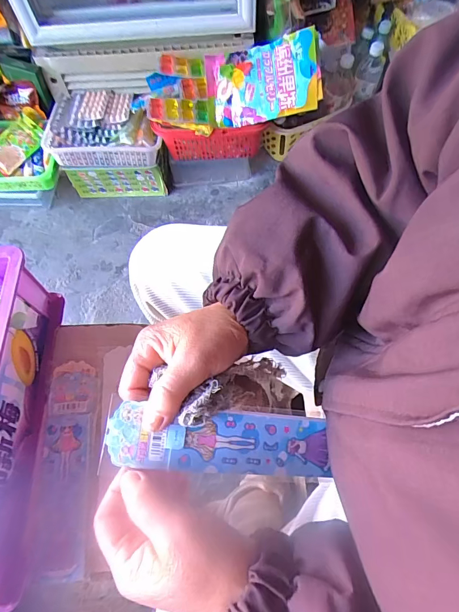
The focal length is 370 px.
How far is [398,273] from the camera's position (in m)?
0.193

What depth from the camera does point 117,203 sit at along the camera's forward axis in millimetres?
1003

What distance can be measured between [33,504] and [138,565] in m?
0.175

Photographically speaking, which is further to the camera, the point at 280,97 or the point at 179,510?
the point at 280,97

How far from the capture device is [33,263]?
3.075ft

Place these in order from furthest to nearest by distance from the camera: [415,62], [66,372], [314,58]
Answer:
[314,58]
[66,372]
[415,62]

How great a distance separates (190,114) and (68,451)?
0.745m

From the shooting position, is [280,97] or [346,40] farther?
[346,40]

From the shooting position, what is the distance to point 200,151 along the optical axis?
2.992 ft

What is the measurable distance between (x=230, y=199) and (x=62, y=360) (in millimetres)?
731

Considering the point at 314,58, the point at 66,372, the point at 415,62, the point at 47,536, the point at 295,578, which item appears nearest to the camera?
the point at 295,578

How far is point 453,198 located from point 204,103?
2.580 ft

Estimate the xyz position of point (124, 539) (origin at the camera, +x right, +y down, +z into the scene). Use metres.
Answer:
(-0.064, 0.142, 0.228)

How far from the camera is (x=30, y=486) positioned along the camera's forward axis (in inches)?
13.23

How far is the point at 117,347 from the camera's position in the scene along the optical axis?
0.395 metres

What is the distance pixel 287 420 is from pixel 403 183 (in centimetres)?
19.2

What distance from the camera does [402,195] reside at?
0.265 meters

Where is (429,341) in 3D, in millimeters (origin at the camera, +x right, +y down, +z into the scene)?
(95, 17, 177)

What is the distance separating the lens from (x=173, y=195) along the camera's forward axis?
1010mm

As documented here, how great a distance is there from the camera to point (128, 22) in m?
0.817

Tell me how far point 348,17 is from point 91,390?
41.01 inches

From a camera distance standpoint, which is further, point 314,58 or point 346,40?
point 346,40

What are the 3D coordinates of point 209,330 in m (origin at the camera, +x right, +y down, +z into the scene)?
(-0.014, 0.018, 0.267)
